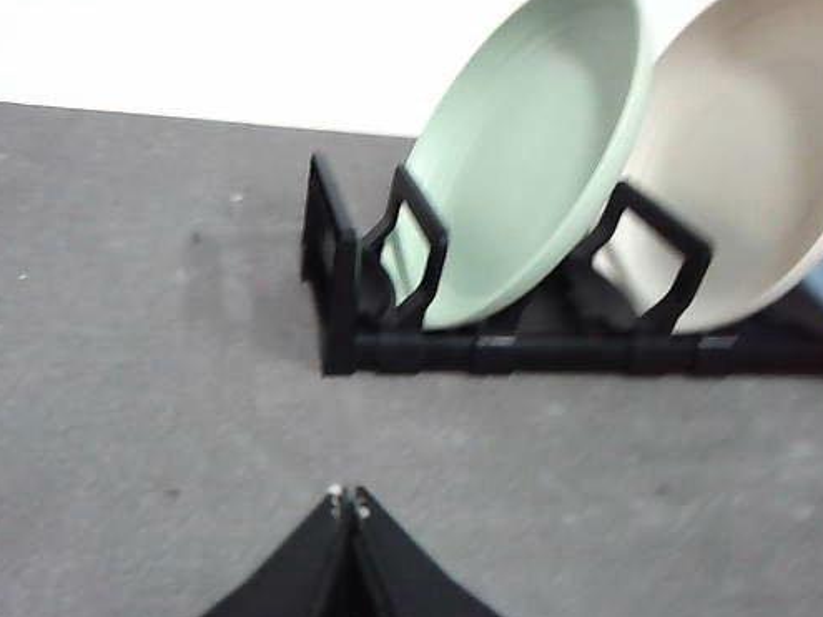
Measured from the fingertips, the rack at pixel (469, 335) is 28.8 centimeters away.
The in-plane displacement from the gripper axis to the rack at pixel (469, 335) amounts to 6.3 centimeters to the right and 5.7 centimeters down.
